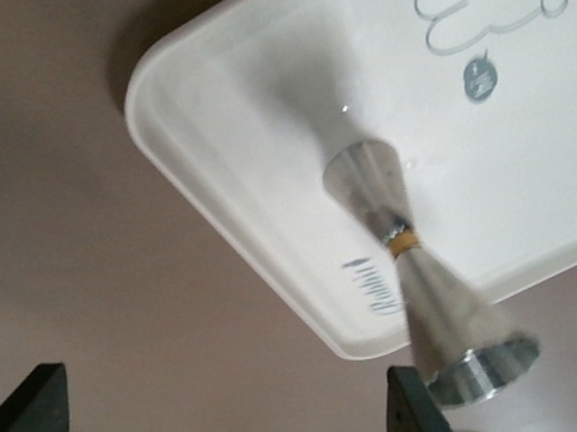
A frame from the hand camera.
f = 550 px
Q: In the tool frame, where vertically is the tray at (230, 152) compared with the gripper's line of pointing? In inches, please.
A: up 2.9
Q: Would the tray at (230, 152) remain out ahead of the end effector after it moves 7 inches forward? Reply YES or NO.
A: NO
